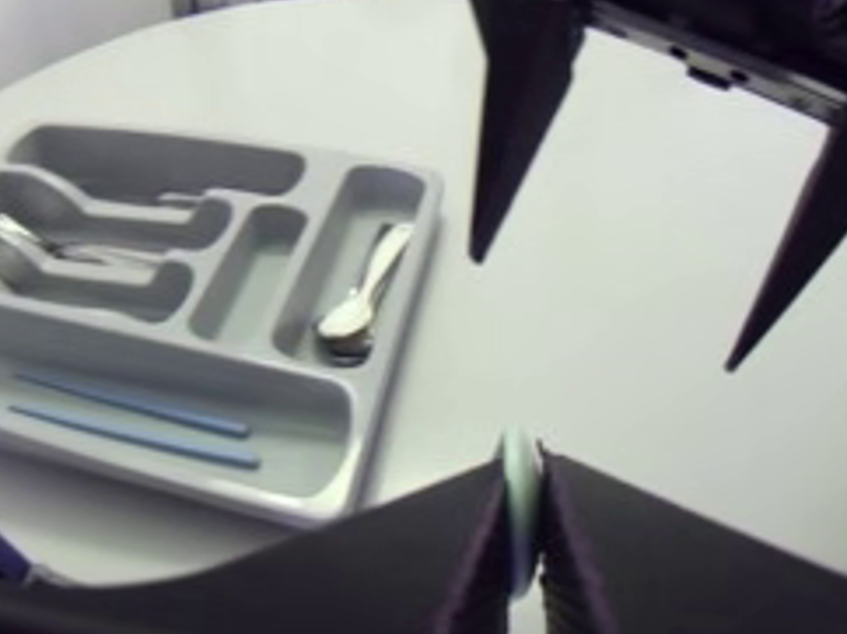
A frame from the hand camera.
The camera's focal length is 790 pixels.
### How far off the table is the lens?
13.9 in

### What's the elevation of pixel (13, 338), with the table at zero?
1.1 in

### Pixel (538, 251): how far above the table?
0.0 in

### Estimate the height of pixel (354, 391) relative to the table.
1.4 in

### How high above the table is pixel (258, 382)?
1.1 in

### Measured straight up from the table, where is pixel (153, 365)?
1.1 in

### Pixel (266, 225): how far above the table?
1.3 in

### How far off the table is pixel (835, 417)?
0.0 in

